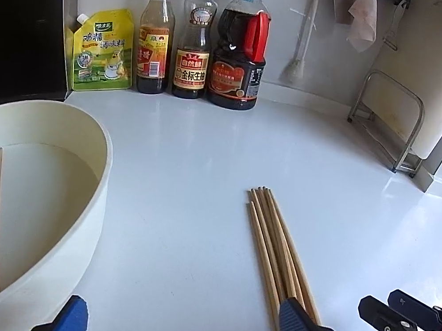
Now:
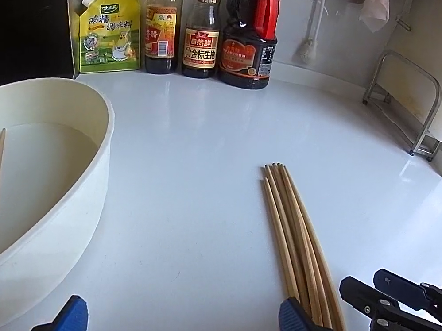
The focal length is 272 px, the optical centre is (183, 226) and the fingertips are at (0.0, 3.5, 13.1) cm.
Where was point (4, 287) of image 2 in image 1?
[14, 310]
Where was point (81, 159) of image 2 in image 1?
[79, 183]
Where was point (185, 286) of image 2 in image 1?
[178, 305]
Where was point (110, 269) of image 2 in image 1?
[108, 289]
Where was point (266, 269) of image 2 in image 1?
[252, 291]
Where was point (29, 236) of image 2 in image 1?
[39, 265]
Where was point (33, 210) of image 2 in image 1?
[35, 232]
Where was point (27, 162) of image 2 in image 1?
[26, 183]
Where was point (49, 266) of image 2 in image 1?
[54, 289]
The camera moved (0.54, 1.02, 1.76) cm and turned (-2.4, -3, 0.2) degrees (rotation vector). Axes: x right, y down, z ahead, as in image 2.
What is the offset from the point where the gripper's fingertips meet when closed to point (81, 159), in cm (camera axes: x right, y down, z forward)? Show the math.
In image 1: (79, 183)
Lens distortion: large, but it mostly cancels out here
Corrected for the turn = (79, 183) rotated by (2.4, 3, -0.2) degrees = (94, 172)
Shift in x = 94 - 81 = 13 px
Pixels from centre = 94 - 183 = -89 px
Depth = (focal length × move right - pixels from centre × move ahead) / shift = (272 × 0.54 - (-89) × 1.76) / 13 = (146.88 - (-156.64)) / 13 = 303.52 / 13 = 23.3 cm
Right of the camera ≈ -9.5 cm
Down from the camera ≈ -6.3 cm
From the fingertips = (right, down, depth) - fingertips = (-9.5, -6.3, 23.3) - (0.0, 3.5, 13.1) = (-9.5, -9.8, 10.2) cm
Between the fingers? no
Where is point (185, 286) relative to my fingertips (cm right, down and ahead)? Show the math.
In image 1: (178, 305)
Lens distortion: small
Corrected for the turn = (178, 305) rotated by (2.4, 3, -0.2) degrees = (192, 293)
Shift in x = 192 - 185 = 7 px, too small to triangulate
Estimated depth ≈ 19.6 cm
Right of the camera = (x - centre x) × depth / focal length = (185 - 183) × 19.6 / 272 = 0.1 cm
Down from the camera = (y - centre y) × depth / focal length = (286 - 226) × 19.6 / 272 = 4.3 cm
From the fingertips = (right, down, depth) - fingertips = (0.1, 4.3, 19.6) - (0.0, 3.5, 13.1) = (0.1, 0.8, 6.5) cm
Between the fingers? no
